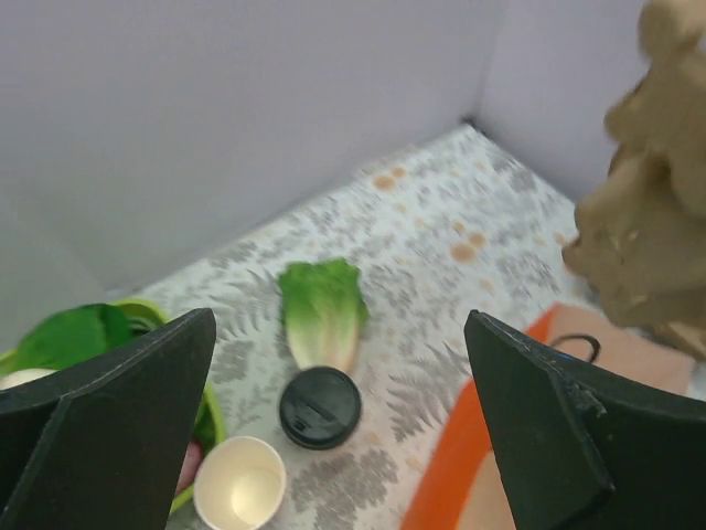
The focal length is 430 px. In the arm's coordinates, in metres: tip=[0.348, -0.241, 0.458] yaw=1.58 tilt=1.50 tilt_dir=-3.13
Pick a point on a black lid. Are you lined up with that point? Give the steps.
Black lid: at (320, 403)
Where the gripper would land if it went straight down: (332, 503)
Offset right in the picture: about -0.015 m
Offset up in the picture: about 0.080 m
Picture right, in the arm's axes = (cos(yaw), sin(yaw)) = (cos(1.58), sin(1.58)) = (-0.009, 1.000)
Picture up, in the arm's axes = (-sin(yaw), cos(yaw)) = (-1.000, -0.009)
Move = offset right * picture right + offset up * picture up = -0.015 * (-0.009, 1.000) + 0.080 * (-1.000, -0.009) = (-0.080, -0.016) m
Target = tip + move = (0.348, -0.241) + (-0.080, -0.016) = (0.268, -0.257) m
Distance to move = sqrt((-0.080)^2 + (-0.016)^2) = 0.082 m
Lined up (within 0.02 m)? 0.082 >= 0.02, so no
